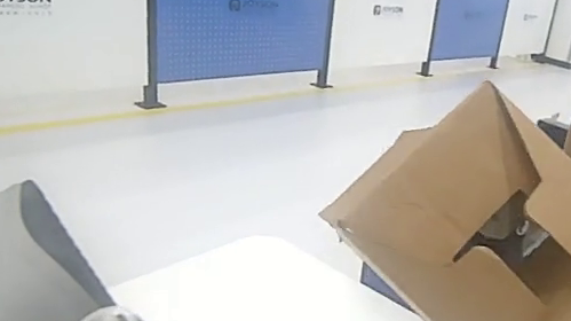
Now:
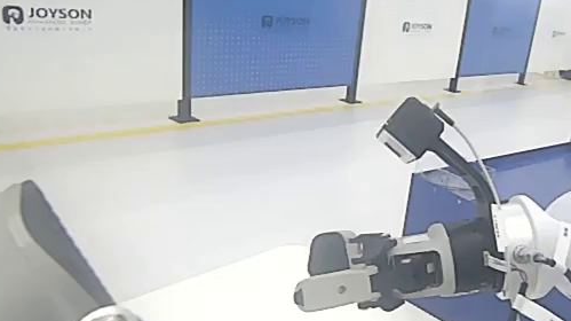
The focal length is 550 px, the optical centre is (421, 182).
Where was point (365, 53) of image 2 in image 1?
[335, 36]
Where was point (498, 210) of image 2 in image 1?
moved
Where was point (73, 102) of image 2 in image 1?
[36, 88]
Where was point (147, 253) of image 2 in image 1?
[115, 243]
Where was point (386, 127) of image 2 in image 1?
moved
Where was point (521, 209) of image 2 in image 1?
moved
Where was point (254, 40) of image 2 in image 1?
[222, 24]
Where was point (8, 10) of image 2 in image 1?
out of view
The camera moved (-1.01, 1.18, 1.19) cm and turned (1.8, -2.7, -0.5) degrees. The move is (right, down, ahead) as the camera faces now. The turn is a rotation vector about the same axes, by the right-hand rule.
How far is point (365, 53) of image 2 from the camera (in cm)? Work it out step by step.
In image 1: (335, 36)
Lens distortion: small
With the camera's turn undone = (335, 36) rotated by (-1.8, 2.7, 0.5) degrees = (363, 55)
Shift in x = 363 − 365 = -2 px, too small to triangulate
Depth ≈ 432.4 cm
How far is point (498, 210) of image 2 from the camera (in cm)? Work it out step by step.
In image 1: it moved, so can't triangulate
Depth ≈ 40.0 cm
